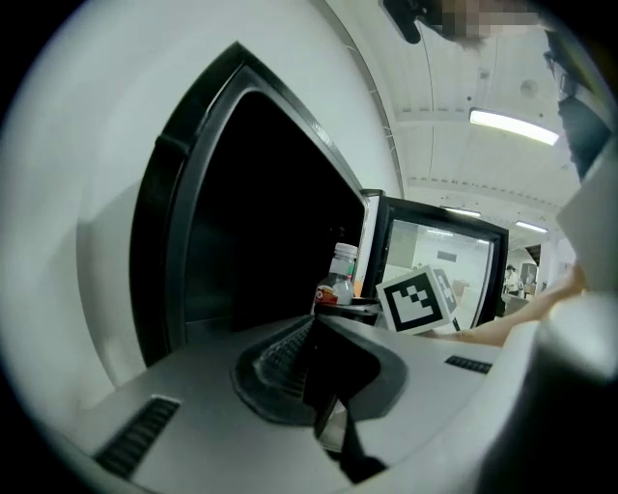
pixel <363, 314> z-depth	7 inches
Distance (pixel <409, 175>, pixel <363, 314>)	147 inches
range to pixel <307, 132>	5 inches
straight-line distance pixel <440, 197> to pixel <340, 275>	180 inches
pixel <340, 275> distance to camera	10 inches
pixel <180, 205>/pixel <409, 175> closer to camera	pixel <180, 205>
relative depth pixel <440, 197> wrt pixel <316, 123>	113 inches
